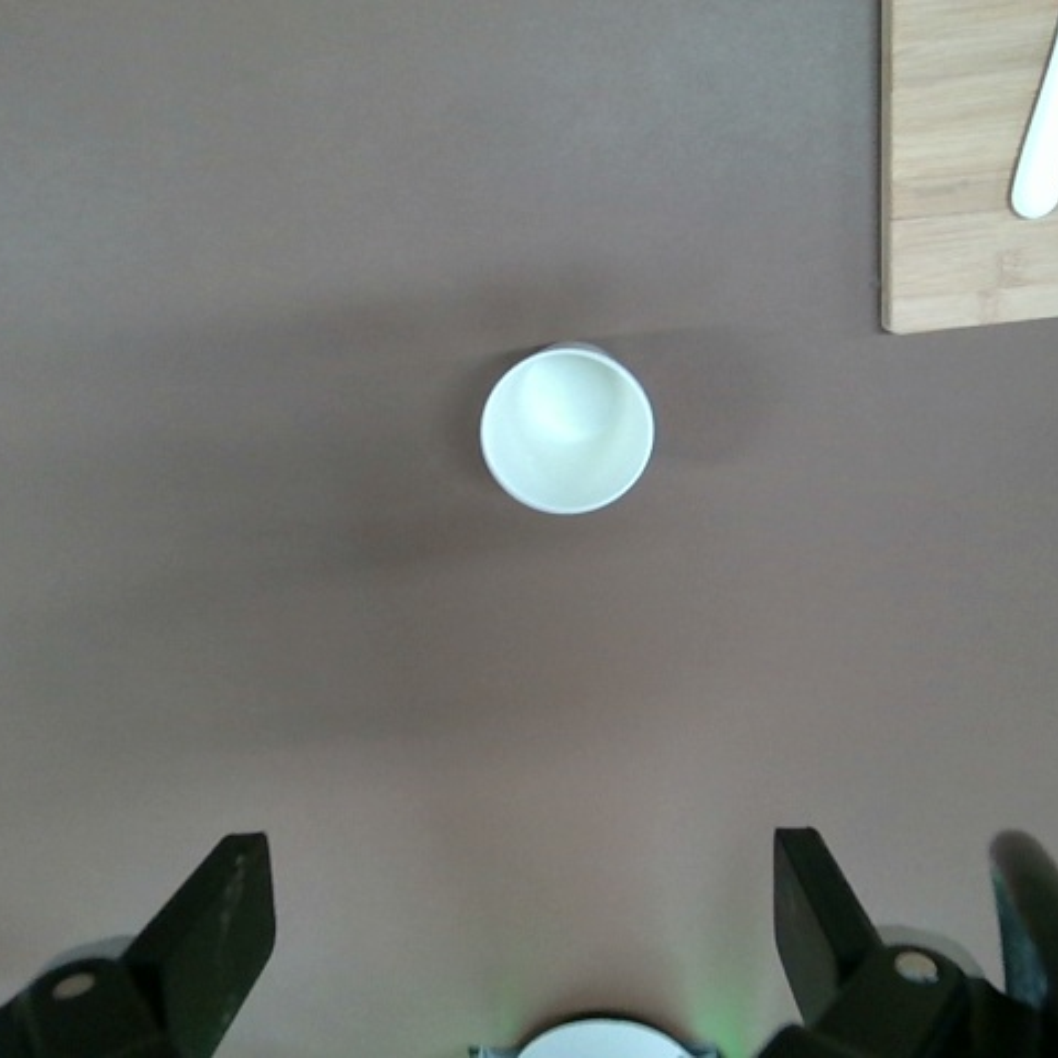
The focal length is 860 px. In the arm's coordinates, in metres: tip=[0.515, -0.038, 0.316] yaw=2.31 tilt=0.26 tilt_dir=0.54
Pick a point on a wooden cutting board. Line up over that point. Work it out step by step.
Wooden cutting board: at (962, 60)
Where the gripper would land: (580, 440)
Gap right in the image ≈ 0.174 m
Gap up in the image ≈ 0.176 m
Image right, in the arm's axes = (cos(yaw), sin(yaw)) = (cos(2.31), sin(2.31)) = (-0.674, 0.739)
Image up, in the arm's axes = (-sin(yaw), cos(yaw)) = (-0.739, -0.674)
Move = gap right × image right + gap up × image up = 0.174 × (-0.674, 0.739) + 0.176 × (-0.739, -0.674) = (-0.247, 0.010) m
Goal = tip + move = (0.515, -0.038) + (-0.247, 0.010) = (0.268, -0.028) m
Length of the move = √((-0.247)² + 0.010²) = 0.247 m
Lined up to begin with (within 0.02 m)? 0.247 ≥ 0.02, so no
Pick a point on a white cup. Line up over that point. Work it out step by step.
White cup: at (565, 424)
Where the gripper would land: (580, 440)
Gap right in the image ≈ -0.009 m
Gap up in the image ≈ 0.005 m
Image right, in the arm's axes = (cos(yaw), sin(yaw)) = (cos(2.31), sin(2.31)) = (-0.674, 0.739)
Image up, in the arm's axes = (-sin(yaw), cos(yaw)) = (-0.739, -0.674)
Move = gap right × image right + gap up × image up = -0.009 × (-0.674, 0.739) + 0.005 × (-0.739, -0.674) = (0.002, -0.010) m
Goal = tip + move = (0.515, -0.038) + (0.002, -0.010) = (0.517, -0.048) m
Length of the move = √(0.002² + (-0.010)²) = 0.010 m
Lined up to begin with (within 0.02 m)? 0.010 < 0.02, so yes
